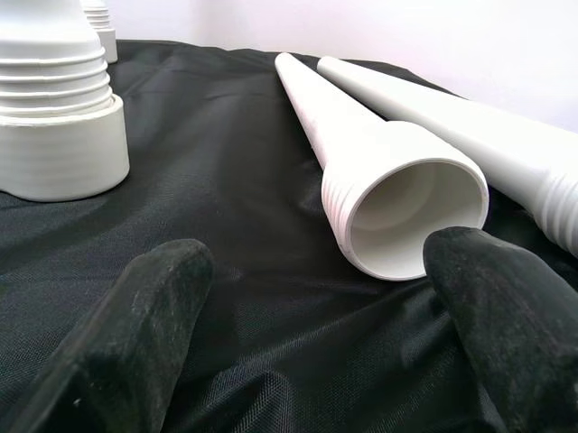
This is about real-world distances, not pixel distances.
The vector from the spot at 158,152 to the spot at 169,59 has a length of 30 cm.
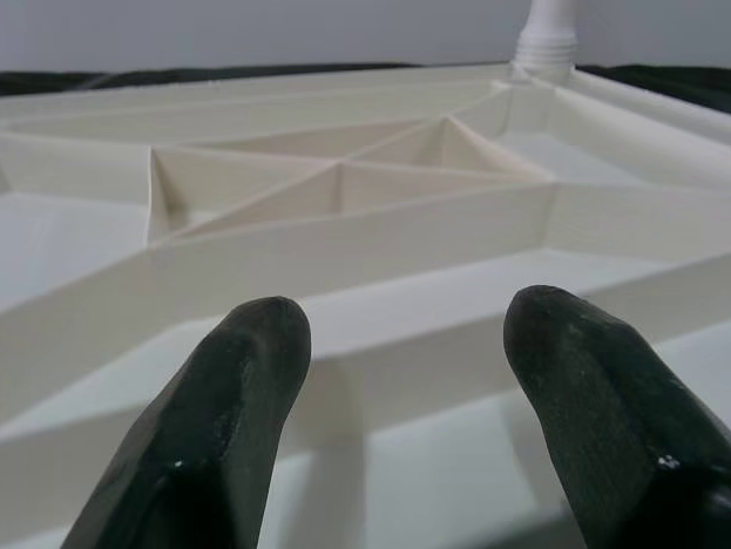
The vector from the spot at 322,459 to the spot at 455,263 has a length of 11 cm.
